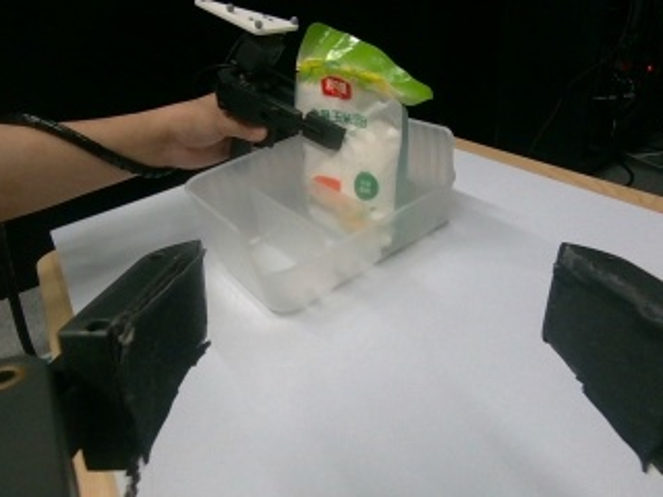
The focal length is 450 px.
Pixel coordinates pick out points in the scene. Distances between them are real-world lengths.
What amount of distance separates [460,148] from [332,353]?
16.81 inches

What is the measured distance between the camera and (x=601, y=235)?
41.5 centimetres

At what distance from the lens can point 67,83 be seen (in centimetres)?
103.5

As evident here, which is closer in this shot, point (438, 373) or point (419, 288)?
point (438, 373)

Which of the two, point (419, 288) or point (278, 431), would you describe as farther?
point (419, 288)

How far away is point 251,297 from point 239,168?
0.434 ft

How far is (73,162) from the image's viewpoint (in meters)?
0.41

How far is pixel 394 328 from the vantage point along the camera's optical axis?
0.35 m

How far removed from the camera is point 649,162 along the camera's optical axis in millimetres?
1793

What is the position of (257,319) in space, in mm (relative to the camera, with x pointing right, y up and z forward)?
(-62, -61, 382)

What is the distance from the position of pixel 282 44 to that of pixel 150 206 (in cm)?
28.8

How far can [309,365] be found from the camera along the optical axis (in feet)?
1.09

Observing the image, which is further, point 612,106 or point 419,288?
point 612,106

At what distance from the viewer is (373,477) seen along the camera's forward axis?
256 millimetres

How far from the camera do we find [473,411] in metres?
0.28

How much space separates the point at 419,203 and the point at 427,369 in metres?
0.16

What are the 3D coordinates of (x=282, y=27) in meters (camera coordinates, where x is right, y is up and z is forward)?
(-0.046, 0.209, 0.424)
